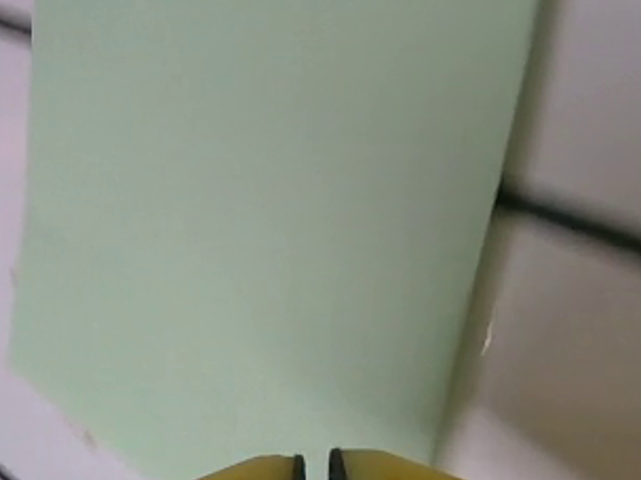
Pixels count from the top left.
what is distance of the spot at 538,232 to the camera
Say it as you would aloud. Ninety-eight millimetres
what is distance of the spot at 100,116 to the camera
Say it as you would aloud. One hundred forty-one millimetres
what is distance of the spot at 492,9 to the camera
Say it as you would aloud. Ninety-five millimetres
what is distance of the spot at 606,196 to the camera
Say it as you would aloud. Ninety-three millimetres
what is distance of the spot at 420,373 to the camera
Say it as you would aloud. One hundred thirteen millimetres
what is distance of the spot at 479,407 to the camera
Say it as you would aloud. One hundred nine millimetres
